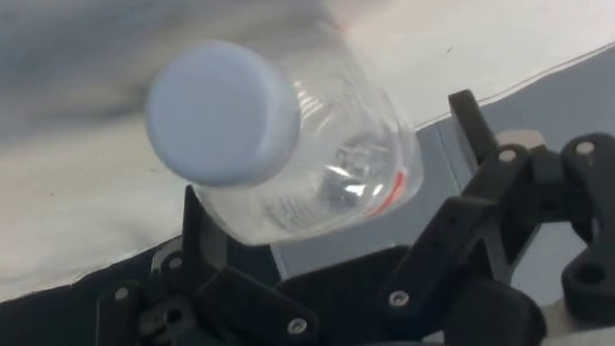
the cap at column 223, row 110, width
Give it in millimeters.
~34 mm

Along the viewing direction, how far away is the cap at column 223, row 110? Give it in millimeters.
~152 mm

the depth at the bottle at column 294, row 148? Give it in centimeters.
~16.4 cm

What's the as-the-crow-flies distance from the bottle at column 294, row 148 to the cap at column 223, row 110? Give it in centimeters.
~2.1 cm

